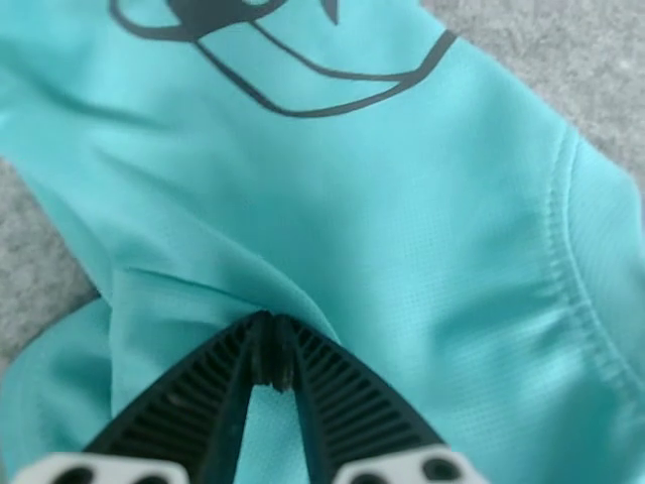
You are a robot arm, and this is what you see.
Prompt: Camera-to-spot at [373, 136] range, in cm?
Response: 13.7

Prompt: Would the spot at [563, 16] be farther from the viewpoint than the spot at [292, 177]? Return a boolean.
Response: True

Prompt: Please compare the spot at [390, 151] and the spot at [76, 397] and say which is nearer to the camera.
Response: spot at [76, 397]

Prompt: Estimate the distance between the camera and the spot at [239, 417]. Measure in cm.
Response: 9.9

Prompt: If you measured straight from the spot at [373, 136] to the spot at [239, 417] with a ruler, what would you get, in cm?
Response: 8.6

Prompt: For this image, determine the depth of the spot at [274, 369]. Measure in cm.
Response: 11.7

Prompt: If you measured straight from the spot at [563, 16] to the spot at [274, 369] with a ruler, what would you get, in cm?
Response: 15.5

